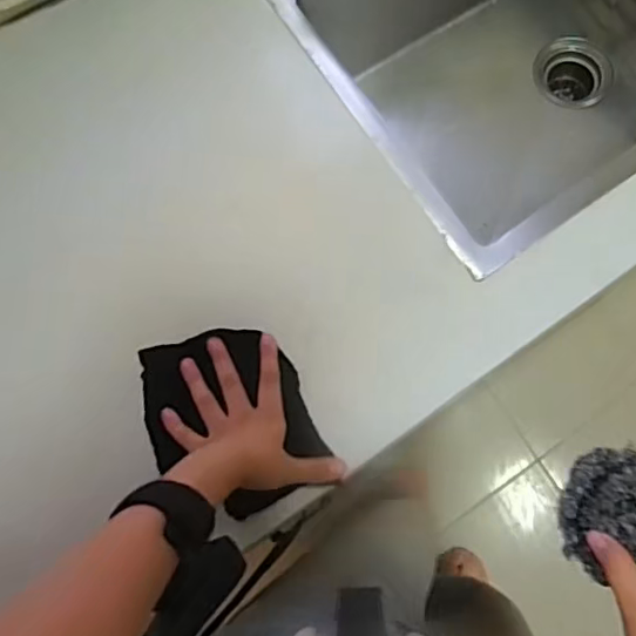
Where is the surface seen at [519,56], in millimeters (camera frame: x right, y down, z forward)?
(285, -368, 850)

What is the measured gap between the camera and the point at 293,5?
0.68m

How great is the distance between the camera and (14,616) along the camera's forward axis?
0.34m

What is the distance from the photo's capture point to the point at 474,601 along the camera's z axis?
2.830 feet

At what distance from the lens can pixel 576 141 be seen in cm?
82.0

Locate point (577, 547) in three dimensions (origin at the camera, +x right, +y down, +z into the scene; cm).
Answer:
(17.2, 14.6, 43.1)

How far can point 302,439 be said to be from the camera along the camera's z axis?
57.3 centimetres

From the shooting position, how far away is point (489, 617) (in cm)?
82.1

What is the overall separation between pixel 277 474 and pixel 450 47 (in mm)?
586

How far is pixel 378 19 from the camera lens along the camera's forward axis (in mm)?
896

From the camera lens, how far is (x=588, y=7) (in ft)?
2.93

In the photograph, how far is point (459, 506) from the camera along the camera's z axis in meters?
1.26

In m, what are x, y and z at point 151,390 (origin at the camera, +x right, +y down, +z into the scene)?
(-0.133, 0.055, 0.608)
